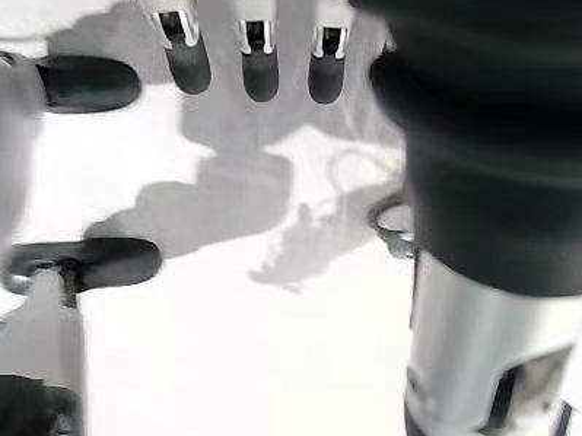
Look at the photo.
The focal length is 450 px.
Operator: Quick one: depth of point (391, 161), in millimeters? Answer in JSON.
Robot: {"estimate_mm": 727}
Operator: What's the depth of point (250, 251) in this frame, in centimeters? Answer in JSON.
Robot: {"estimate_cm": 69.9}
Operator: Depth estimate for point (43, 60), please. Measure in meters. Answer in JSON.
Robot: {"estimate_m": 0.541}
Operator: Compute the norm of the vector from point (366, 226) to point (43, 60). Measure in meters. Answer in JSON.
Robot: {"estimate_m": 0.518}
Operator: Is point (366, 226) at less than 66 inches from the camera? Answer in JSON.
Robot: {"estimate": true}
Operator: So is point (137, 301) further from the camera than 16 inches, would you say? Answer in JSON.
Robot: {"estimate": true}
